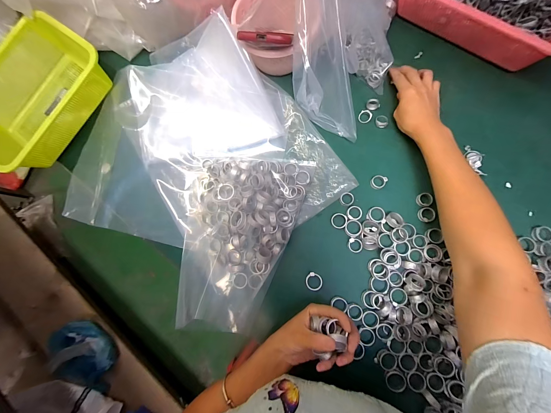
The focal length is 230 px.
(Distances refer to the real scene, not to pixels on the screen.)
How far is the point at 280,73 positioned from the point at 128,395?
122.7cm

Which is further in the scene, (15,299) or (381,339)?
(15,299)

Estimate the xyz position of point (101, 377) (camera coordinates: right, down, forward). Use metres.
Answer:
(-0.642, 0.633, 0.857)

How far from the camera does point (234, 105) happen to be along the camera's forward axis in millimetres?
429

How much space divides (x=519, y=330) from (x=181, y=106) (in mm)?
554

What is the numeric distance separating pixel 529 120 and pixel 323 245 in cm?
41.3

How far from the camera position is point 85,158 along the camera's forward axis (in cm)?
46.5

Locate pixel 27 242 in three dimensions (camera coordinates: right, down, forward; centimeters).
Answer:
(-112.6, 16.6, 105.8)

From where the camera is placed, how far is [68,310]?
951 millimetres

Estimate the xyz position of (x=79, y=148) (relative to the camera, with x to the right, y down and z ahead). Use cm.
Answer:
(-39.3, -11.6, 46.6)

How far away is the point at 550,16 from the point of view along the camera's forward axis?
380 millimetres

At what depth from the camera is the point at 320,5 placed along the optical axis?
1.132 ft

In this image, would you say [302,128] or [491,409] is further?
[302,128]

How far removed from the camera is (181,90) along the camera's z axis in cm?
43.5

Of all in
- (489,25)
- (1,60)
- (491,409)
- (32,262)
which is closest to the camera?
(491,409)

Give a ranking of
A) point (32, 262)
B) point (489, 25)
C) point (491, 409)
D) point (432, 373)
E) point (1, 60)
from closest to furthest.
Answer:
point (491, 409), point (432, 373), point (489, 25), point (1, 60), point (32, 262)

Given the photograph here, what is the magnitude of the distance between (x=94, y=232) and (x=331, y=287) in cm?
123.7

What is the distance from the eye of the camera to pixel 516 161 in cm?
39.2

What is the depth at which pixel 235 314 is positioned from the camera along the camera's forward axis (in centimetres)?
37.2

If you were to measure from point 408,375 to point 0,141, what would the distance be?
800 millimetres

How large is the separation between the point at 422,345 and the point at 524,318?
155 mm

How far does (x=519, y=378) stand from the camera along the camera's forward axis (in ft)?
0.618

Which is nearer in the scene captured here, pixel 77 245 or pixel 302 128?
pixel 302 128
